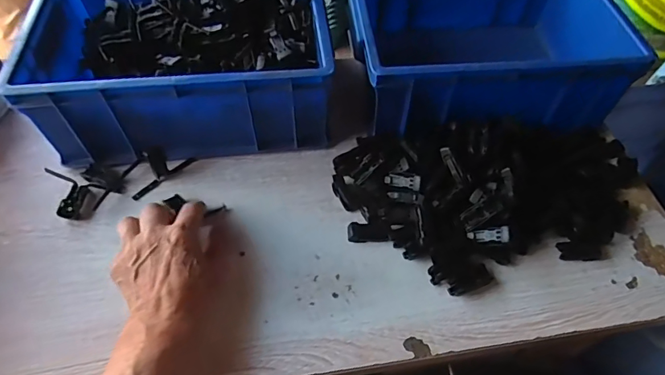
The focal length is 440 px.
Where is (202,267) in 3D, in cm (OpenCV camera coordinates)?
(-12.4, 7.8, 43.3)

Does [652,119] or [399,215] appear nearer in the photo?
[399,215]

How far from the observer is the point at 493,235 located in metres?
0.46

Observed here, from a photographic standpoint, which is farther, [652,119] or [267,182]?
[652,119]

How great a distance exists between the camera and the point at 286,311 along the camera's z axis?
1.495 feet

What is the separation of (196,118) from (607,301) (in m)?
0.50

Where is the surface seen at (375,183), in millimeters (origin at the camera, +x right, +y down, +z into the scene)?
(52, -4, 528)

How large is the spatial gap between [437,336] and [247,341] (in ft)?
0.61

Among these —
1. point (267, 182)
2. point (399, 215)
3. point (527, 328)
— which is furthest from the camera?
point (267, 182)

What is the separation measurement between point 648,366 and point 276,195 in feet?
1.76

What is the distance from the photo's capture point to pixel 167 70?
546mm

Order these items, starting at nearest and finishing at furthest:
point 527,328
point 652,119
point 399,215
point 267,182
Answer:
point 527,328 < point 399,215 < point 267,182 < point 652,119

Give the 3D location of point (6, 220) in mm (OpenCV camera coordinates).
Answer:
(-360, 37, 511)

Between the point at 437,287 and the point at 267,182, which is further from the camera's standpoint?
the point at 267,182

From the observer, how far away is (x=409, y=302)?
1.504 feet

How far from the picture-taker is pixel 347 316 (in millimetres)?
451

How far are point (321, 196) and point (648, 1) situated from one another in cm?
165.4

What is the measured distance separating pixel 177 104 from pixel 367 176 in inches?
9.05

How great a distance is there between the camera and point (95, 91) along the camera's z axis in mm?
470

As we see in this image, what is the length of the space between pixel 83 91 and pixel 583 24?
0.63 metres

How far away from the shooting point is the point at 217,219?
513 millimetres

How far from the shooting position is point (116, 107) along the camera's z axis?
0.49 metres

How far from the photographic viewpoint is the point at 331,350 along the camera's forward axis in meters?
0.43
